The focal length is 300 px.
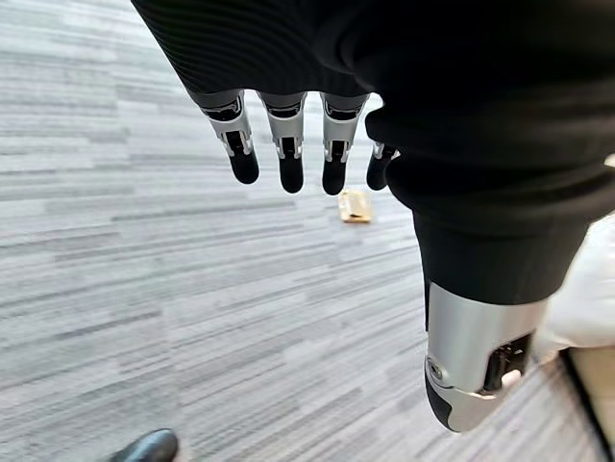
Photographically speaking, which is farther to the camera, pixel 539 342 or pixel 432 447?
pixel 539 342

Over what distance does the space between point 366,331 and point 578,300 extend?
2.455 ft

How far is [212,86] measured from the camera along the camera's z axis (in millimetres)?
88

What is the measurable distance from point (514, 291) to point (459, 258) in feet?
0.039

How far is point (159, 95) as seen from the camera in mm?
759

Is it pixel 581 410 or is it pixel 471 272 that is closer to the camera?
pixel 471 272

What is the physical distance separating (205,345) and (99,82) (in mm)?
653

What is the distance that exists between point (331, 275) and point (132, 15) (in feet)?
2.910

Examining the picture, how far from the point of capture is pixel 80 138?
63.7 cm

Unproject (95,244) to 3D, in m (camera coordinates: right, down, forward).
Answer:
(-0.424, -0.006, 0.584)

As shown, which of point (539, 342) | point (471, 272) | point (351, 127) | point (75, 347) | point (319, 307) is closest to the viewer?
point (471, 272)

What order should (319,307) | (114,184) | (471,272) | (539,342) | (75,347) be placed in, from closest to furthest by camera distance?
(471,272) < (75,347) < (114,184) < (319,307) < (539,342)

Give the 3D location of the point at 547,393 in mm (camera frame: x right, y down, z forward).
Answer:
(905, 563, 1158)

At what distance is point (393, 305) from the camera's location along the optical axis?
912mm

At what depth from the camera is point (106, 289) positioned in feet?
1.859

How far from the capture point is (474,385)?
71 millimetres

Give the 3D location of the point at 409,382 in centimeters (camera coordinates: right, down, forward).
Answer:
(26.9, 37.7, 84.0)

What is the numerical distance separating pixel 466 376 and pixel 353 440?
0.755 metres

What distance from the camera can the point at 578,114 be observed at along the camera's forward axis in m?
0.045

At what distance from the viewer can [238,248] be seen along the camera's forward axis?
28.57 inches

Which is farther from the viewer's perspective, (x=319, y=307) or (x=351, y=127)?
(x=319, y=307)

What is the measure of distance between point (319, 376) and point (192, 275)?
37.6 cm

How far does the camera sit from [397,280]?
95.6 centimetres
